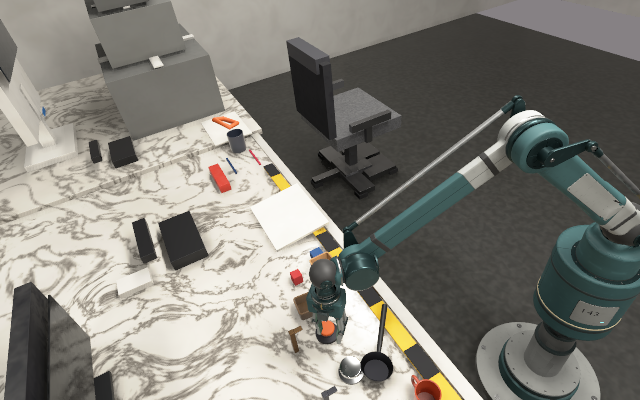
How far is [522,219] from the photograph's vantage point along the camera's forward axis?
2816 mm

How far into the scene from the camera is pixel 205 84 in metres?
2.657

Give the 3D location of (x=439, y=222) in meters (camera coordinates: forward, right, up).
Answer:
(2.873, 0.873, -0.164)

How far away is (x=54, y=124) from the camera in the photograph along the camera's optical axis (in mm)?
2931

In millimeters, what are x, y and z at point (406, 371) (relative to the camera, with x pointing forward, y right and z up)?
(1342, 295, -585)

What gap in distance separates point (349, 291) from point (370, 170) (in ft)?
5.997

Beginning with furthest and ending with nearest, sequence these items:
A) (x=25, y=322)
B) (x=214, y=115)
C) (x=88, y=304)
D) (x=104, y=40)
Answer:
(x=214, y=115), (x=104, y=40), (x=88, y=304), (x=25, y=322)

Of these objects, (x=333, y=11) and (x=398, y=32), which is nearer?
(x=333, y=11)

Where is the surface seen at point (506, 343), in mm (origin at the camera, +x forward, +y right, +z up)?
(1993, 945, -727)

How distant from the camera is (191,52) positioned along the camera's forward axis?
2619mm

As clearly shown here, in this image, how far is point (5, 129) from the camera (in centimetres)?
294.8

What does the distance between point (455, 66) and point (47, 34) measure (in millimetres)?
4371

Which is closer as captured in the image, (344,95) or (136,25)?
(136,25)

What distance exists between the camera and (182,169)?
238.0 centimetres

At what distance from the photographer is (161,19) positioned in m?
2.475

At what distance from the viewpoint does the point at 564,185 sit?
1.003m

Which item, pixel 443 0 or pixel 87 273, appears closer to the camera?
pixel 87 273

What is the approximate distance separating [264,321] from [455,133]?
9.371 feet

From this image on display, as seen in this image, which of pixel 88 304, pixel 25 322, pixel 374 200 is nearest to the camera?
pixel 25 322

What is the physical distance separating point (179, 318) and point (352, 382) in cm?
74.0

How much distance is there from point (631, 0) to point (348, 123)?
5.201 meters

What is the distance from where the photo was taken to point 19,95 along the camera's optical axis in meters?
2.309

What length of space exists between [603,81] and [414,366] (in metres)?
4.306
